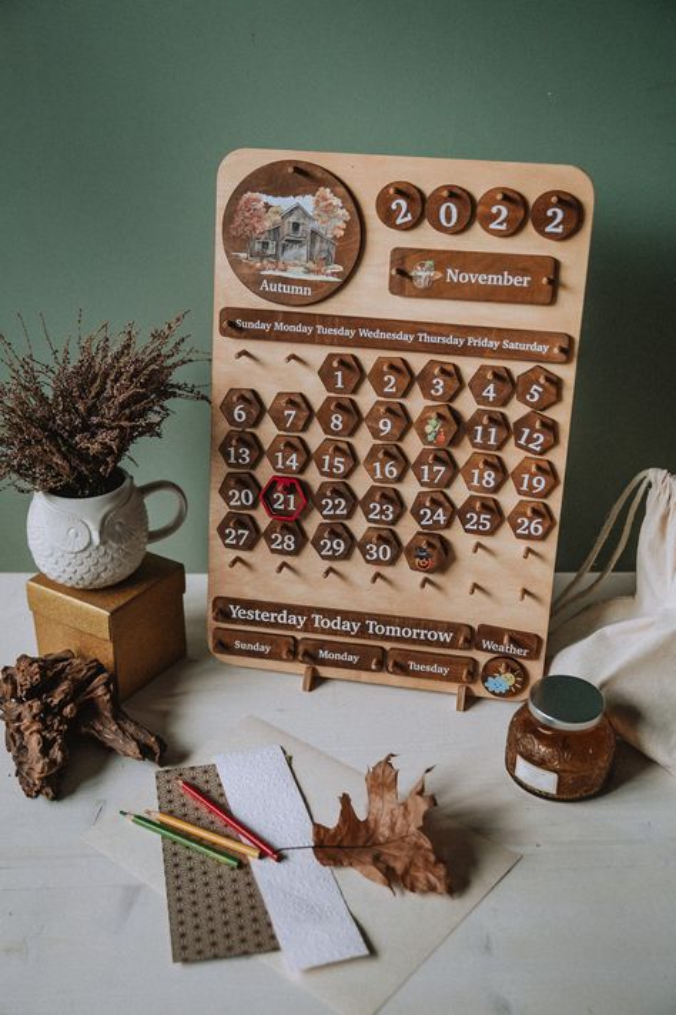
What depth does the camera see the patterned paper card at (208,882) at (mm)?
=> 1008
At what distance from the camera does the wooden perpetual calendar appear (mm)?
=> 1150
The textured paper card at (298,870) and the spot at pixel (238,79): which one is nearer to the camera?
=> textured paper card at (298,870)
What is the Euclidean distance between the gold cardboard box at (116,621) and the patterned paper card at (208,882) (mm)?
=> 240
